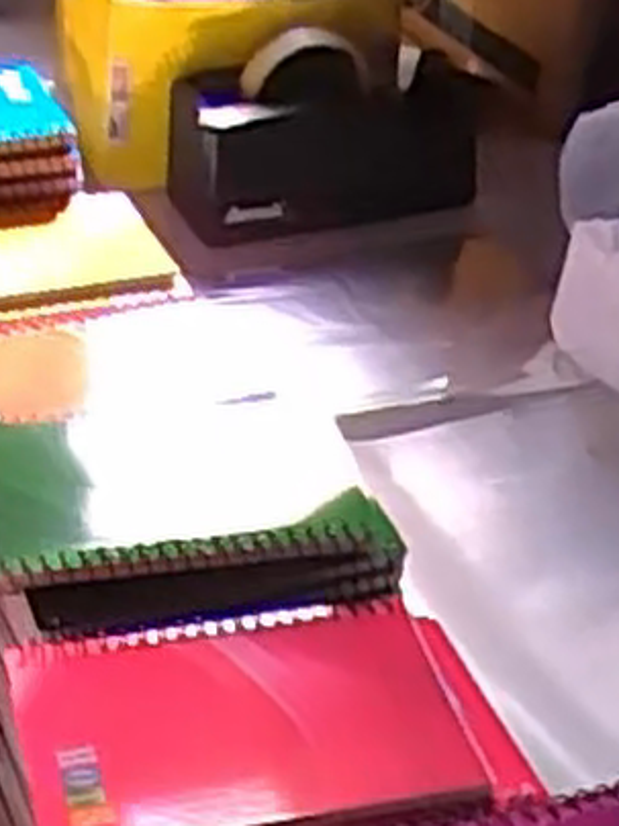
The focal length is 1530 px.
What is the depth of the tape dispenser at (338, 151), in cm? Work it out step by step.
Edges: (167, 163), (474, 141)
Real size ≈ 20.7 cm
Size in the image = √((474 - 167)² + (163 - 141)²) = 308 px
Distance = focal length × real size / size in the image = 1530 × 20.7 / 308 = 102.8 cm
